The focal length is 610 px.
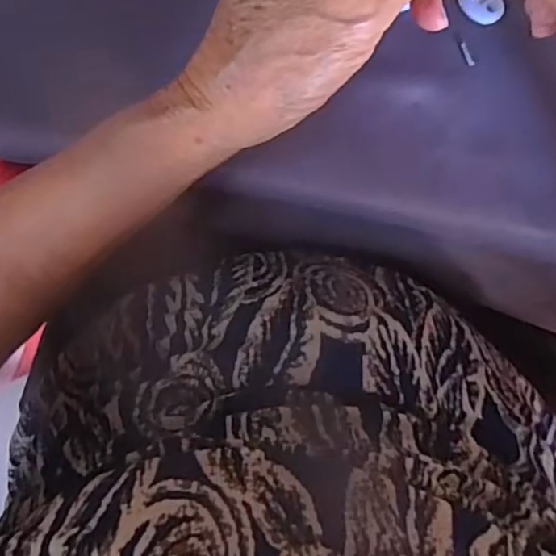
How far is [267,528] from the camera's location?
0.683 ft

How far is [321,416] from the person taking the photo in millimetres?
262

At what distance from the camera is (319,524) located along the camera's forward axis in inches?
8.50

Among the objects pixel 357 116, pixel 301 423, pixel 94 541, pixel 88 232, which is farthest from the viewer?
pixel 357 116

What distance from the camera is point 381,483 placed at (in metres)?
0.236

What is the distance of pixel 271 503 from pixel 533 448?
0.151 meters

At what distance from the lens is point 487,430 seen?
290 millimetres

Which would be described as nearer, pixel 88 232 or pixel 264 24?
pixel 264 24

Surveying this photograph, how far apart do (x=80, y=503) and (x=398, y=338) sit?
0.160 m

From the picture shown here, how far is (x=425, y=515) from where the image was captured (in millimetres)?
233

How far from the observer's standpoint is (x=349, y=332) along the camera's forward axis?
298 millimetres

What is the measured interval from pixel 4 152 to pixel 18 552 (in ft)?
0.670

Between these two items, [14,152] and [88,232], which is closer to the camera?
[88,232]

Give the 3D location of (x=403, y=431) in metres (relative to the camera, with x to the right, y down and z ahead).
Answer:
(0.051, 0.062, 0.266)

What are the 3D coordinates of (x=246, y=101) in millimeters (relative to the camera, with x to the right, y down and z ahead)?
(-11, -61, 207)

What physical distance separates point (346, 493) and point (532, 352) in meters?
0.214

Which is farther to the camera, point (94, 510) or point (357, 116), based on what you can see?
point (357, 116)

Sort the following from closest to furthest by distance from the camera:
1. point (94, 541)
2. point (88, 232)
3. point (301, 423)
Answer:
point (94, 541) → point (88, 232) → point (301, 423)

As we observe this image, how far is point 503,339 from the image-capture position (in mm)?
390

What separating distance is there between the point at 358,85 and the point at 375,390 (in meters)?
0.141

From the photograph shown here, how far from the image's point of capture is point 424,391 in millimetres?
283

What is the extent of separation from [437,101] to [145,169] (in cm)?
15.4

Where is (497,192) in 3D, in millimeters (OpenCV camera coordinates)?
(106, -43, 310)
